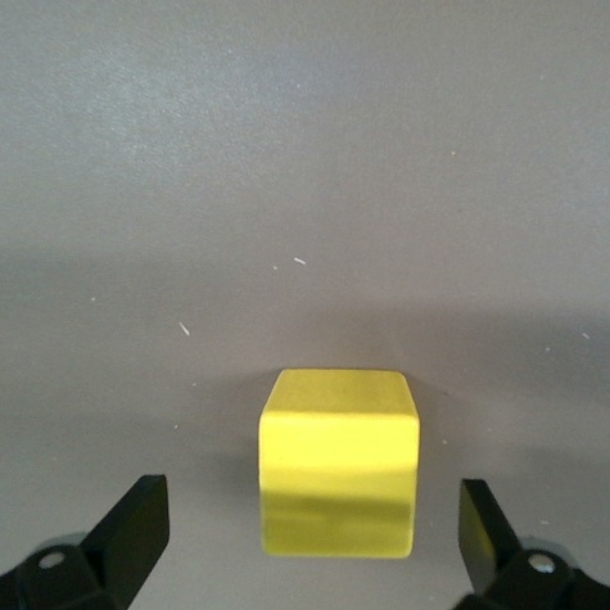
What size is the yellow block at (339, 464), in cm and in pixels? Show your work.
Actual size ≈ 6.5 cm
Edge pixels: (339, 370), (339, 555)
Size in the image = 555 - 370 = 185 px
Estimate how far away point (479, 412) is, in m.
0.20
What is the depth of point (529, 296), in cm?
19.1
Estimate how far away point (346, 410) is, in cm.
16.0
